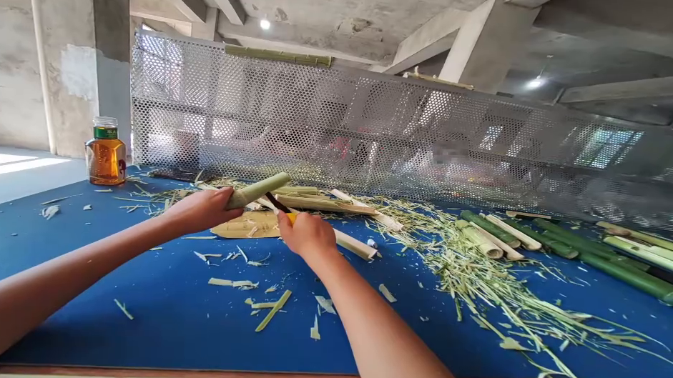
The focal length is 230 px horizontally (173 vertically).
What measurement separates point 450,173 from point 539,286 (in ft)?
3.575

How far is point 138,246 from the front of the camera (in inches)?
9.70

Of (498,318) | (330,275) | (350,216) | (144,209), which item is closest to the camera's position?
(330,275)

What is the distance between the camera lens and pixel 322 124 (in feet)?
2.890

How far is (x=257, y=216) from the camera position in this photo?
1.649 ft

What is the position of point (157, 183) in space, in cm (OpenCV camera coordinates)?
(-48.0, -1.8, 56.5)

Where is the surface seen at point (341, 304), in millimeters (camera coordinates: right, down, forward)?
(3, 171, 279)

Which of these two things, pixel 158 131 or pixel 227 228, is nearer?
pixel 227 228

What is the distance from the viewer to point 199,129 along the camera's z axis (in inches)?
25.38

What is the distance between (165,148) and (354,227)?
2.126 feet

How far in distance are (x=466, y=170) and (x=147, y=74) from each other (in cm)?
173.3

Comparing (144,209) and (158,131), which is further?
(158,131)

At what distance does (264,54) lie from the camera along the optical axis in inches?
21.72

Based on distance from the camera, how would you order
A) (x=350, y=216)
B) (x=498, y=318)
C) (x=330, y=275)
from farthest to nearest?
(x=350, y=216) > (x=498, y=318) > (x=330, y=275)

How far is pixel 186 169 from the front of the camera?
688 mm

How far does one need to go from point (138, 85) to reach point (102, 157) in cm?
31.1

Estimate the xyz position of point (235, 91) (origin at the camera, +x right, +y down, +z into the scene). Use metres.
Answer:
(-0.293, -0.377, 0.600)

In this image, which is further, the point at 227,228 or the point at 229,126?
the point at 229,126

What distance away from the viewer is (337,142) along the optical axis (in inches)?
39.38

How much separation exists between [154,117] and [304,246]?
2.251ft

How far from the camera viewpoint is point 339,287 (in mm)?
292

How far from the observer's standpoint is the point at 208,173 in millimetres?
696

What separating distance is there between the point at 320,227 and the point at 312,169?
59.0 centimetres
